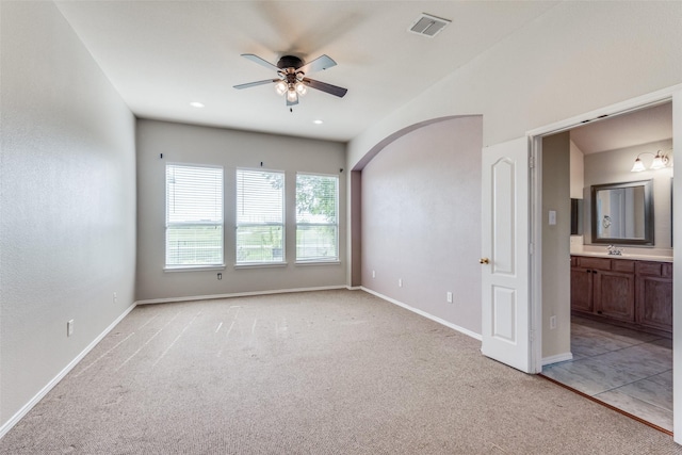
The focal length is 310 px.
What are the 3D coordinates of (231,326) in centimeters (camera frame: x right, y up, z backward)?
(-142, -129, -403)

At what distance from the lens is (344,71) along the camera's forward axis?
11.5ft

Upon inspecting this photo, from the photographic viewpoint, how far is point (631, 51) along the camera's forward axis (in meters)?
2.02

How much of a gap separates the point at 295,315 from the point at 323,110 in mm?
3087

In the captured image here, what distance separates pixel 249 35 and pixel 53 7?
58.9 inches

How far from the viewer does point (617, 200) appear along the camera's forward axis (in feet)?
14.8

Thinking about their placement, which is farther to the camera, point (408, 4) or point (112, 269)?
point (112, 269)

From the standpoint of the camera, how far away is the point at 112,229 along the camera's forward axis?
12.9ft

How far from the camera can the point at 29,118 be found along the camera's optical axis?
86.7 inches

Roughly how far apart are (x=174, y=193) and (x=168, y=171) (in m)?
0.39

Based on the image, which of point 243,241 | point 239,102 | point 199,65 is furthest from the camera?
point 243,241

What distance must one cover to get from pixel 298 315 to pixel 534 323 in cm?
295

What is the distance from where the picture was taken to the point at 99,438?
188cm

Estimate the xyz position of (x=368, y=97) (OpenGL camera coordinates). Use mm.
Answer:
(371, 1776, -4238)

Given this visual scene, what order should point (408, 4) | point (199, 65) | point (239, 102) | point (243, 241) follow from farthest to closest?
1. point (243, 241)
2. point (239, 102)
3. point (199, 65)
4. point (408, 4)

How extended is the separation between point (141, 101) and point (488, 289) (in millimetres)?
5113

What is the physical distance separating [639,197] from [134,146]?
7516 millimetres

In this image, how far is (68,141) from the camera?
2.76m

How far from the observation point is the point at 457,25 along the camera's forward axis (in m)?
2.69

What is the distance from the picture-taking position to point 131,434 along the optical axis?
6.29 ft

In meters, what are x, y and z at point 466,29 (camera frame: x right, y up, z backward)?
(1.11, 1.76, -2.75)

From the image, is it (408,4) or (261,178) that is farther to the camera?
(261,178)
